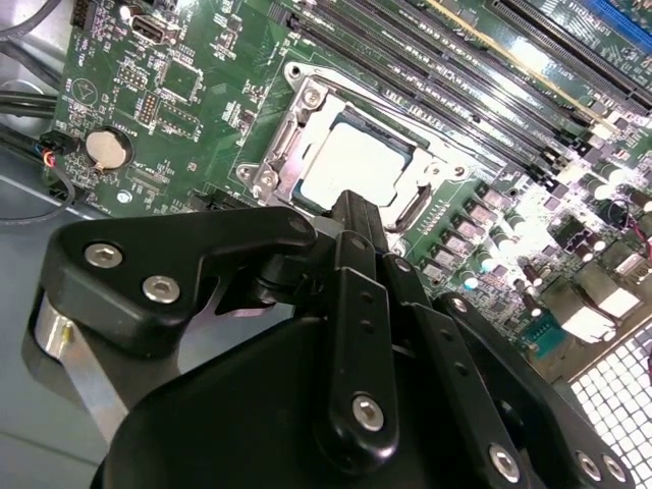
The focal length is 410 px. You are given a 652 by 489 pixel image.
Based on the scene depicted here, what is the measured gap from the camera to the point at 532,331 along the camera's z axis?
0.824 ft

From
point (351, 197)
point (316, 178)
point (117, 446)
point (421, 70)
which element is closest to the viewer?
point (117, 446)

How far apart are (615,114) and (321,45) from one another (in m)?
0.14

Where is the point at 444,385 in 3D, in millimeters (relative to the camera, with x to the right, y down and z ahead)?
(24, 29, 80)

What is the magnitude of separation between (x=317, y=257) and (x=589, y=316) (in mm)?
174

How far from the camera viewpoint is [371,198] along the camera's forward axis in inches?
8.11

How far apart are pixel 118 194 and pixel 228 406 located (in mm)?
190

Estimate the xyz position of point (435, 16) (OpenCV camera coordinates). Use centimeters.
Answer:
(4.7, -9.5, 17.0)

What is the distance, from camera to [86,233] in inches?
2.99

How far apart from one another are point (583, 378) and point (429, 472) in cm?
19.9

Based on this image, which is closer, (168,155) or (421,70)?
(421,70)

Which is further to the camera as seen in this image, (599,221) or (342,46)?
(599,221)

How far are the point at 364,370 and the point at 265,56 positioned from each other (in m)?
0.16

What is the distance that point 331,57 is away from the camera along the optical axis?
18.1cm

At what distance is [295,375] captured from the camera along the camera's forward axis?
75mm

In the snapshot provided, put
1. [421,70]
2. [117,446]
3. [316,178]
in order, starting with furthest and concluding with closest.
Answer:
[316,178] → [421,70] → [117,446]

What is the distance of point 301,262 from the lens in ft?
0.37

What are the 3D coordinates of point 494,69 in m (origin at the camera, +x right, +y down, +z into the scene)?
(0.076, -0.077, 0.179)

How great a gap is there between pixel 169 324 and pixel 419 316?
0.06 meters

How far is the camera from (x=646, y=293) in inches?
8.17

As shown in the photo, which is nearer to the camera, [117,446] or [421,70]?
[117,446]

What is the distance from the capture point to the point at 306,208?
0.21 meters

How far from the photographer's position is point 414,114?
0.19 metres
